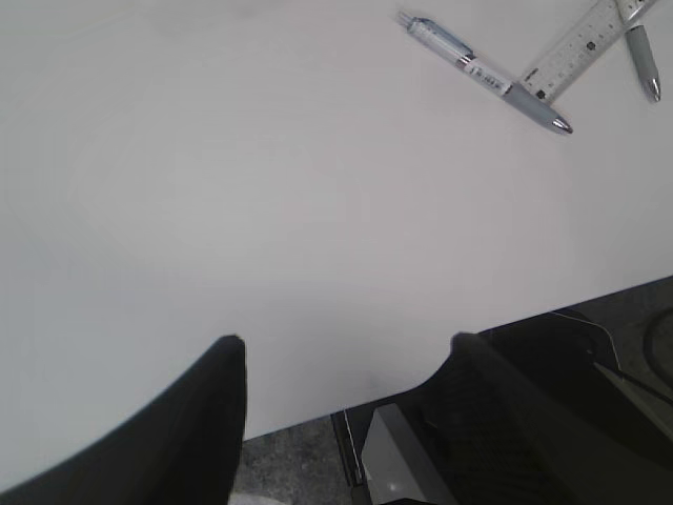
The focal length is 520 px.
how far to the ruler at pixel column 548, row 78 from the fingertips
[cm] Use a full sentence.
The gap between the jaw tips and the ruler is about 33.1 cm.
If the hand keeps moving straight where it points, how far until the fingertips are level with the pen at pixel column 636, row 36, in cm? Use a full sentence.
For the fingertips to be even with the pen at pixel column 636, row 36, the arm must advance 30.4 cm.
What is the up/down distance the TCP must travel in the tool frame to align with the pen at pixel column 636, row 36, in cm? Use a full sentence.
In the wrist camera image, the vertical offset of the pen at pixel column 636, row 36 from the gripper's pointing line is 7.2 cm up.
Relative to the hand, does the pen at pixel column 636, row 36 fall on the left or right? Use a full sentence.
Measured against the claw, the pen at pixel column 636, row 36 lies right.
